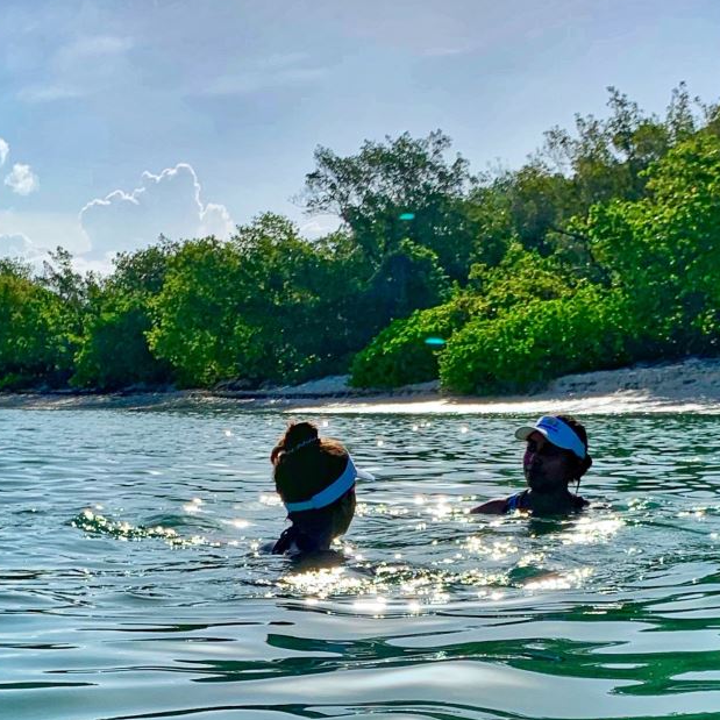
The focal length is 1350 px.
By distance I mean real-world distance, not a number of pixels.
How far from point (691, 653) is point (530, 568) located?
8.26ft

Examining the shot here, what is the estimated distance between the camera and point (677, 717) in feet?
13.1

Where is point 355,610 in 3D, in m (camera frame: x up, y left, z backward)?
(-1.19, 0.02, -6.44)

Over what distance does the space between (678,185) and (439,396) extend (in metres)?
10.8

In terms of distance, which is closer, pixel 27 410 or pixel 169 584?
pixel 169 584

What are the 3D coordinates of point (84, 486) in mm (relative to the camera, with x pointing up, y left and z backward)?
(-1295, 2810, -14038)

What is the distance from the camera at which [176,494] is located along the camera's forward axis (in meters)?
13.1

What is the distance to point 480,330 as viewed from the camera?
42.5 metres

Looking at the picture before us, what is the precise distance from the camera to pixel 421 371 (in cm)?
4871

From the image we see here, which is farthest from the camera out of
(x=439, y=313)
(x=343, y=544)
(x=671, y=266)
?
(x=439, y=313)

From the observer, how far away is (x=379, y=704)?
4318 millimetres

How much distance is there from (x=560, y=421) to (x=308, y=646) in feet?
13.9

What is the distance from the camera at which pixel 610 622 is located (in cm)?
581

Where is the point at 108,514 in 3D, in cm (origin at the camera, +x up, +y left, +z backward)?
(-124, 200, -1097)

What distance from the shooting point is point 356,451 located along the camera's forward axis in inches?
806

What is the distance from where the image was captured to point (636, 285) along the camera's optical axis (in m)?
36.9

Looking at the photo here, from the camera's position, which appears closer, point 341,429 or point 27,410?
point 341,429

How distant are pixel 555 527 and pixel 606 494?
281 centimetres

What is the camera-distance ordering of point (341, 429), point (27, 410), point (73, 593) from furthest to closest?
point (27, 410), point (341, 429), point (73, 593)

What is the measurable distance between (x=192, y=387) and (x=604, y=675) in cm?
6225

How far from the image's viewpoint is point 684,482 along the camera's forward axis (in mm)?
12580

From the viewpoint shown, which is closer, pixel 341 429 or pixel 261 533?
pixel 261 533

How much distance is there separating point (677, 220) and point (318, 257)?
27444mm
